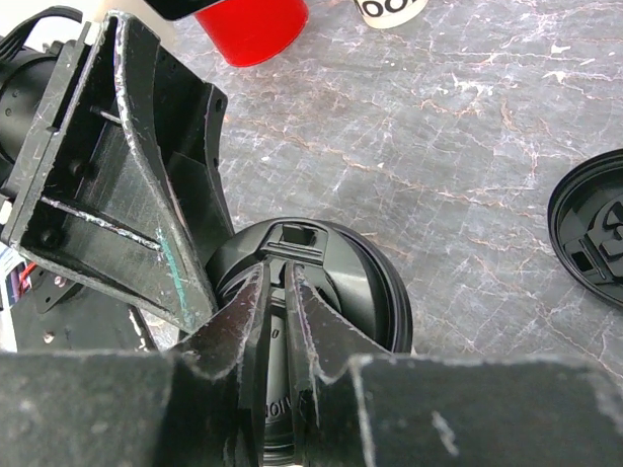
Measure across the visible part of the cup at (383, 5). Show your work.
True span ≈ 5.9 cm
Opposite edges: (356, 5), (424, 5)
Span in pixels = 424 − 356 = 68 px
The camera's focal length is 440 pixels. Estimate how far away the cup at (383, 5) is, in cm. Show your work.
Distance from the camera = focal length × true span / span in pixels = 440 × 5.9 / 68 = 38.2 cm
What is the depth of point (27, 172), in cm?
16.9
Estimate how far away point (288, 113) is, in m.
0.393
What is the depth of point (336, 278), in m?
0.158
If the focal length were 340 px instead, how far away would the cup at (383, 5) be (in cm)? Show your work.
Distance from the camera = focal length × true span / span in pixels = 340 × 5.9 / 68 = 29.5 cm
